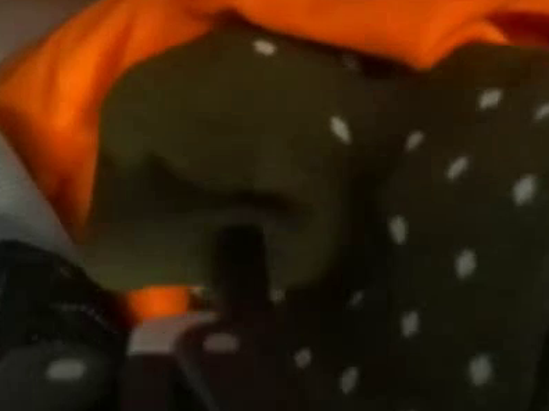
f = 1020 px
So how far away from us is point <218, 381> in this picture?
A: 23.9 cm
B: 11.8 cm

B

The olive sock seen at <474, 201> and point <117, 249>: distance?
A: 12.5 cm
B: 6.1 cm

B

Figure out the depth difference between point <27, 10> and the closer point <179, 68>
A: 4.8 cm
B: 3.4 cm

A

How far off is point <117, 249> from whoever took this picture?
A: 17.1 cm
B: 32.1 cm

A

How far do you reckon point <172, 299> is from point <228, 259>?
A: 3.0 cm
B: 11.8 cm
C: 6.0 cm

A

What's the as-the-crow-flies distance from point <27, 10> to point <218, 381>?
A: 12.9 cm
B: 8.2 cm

A

